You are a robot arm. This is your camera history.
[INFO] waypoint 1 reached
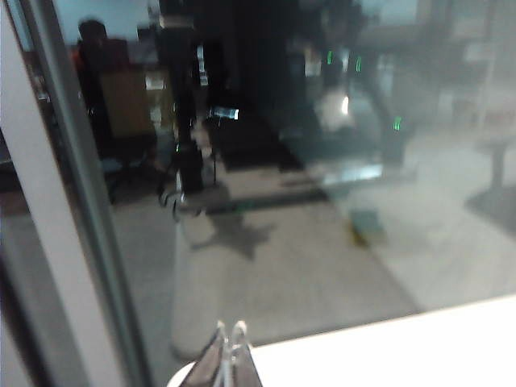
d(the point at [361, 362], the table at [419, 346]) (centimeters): 10
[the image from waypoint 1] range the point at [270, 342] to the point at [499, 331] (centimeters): 35
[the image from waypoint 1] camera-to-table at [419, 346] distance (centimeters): 55
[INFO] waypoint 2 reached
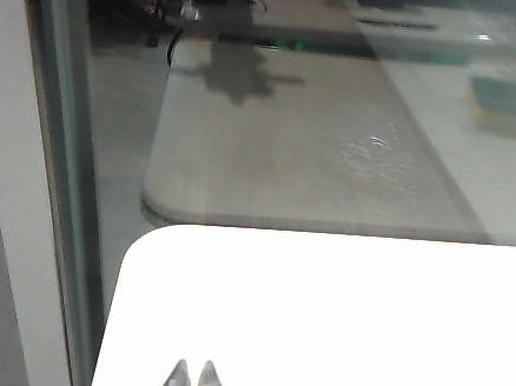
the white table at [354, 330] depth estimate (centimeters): 37
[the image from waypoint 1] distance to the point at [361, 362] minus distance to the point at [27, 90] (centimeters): 20
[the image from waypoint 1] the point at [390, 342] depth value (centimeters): 55
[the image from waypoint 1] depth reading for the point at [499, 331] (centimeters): 57
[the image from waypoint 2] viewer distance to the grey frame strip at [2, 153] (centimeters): 32
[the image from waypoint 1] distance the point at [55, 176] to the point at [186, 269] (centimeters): 43
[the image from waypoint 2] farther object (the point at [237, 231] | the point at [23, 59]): point at [237, 231]
